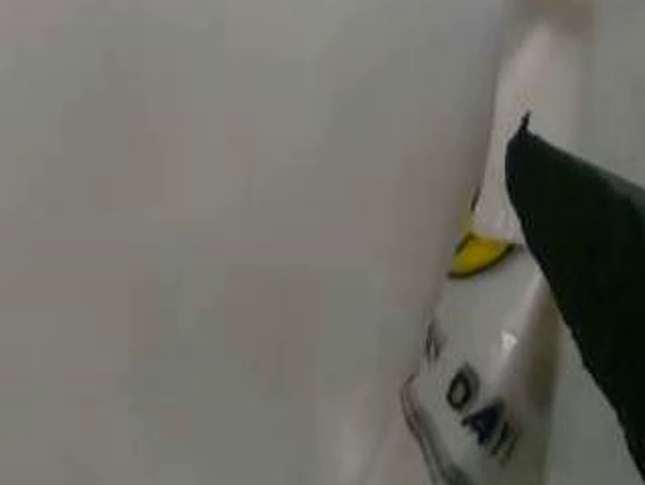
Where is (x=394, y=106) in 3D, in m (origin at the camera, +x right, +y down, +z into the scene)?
(0.035, -0.050, 0.332)

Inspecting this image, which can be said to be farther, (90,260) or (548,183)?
(90,260)

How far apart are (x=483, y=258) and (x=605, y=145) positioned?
0.194 feet

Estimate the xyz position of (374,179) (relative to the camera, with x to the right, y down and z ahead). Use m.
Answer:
(0.025, -0.024, 0.338)

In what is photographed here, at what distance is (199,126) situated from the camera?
1.013 feet

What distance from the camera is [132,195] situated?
0.307 metres

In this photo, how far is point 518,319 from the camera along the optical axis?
0.293 meters

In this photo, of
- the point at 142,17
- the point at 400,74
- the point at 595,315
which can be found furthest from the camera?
the point at 400,74

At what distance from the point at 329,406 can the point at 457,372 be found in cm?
8.0

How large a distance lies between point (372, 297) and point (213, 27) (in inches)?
5.16

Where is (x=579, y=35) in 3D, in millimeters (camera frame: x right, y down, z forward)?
(106, -66, 297)

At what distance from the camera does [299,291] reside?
342 millimetres

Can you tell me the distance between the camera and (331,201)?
336 mm

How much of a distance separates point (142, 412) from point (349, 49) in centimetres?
17.2

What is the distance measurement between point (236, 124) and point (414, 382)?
0.120 metres

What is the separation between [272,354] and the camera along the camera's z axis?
0.346 metres

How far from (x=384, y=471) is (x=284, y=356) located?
6.5 centimetres

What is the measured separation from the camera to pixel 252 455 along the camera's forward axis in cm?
35.4

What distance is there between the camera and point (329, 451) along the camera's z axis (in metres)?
0.361

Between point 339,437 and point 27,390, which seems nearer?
point 27,390

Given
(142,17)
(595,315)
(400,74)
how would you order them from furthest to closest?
1. (400,74)
2. (142,17)
3. (595,315)

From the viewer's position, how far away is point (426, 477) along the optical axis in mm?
303
